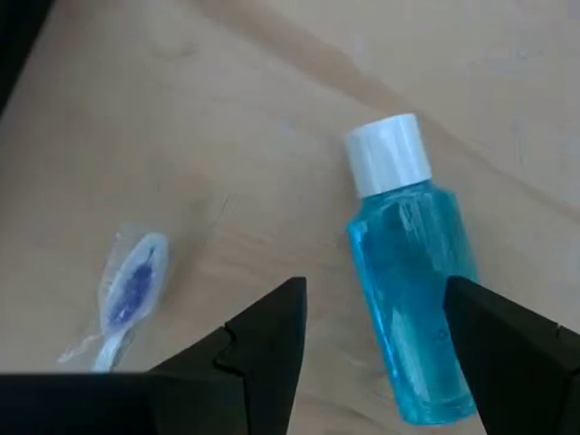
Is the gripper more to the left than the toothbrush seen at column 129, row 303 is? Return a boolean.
false
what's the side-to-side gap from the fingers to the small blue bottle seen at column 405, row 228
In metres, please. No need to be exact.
right by 0.01 m
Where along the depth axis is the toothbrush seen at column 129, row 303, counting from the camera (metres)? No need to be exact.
0.14 m
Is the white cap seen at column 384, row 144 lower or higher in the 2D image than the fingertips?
higher
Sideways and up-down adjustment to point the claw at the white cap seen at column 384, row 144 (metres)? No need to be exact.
right by 0.00 m, then up by 0.04 m
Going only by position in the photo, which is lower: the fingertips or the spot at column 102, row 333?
the spot at column 102, row 333
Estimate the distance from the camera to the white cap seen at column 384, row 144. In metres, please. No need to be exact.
0.12 m
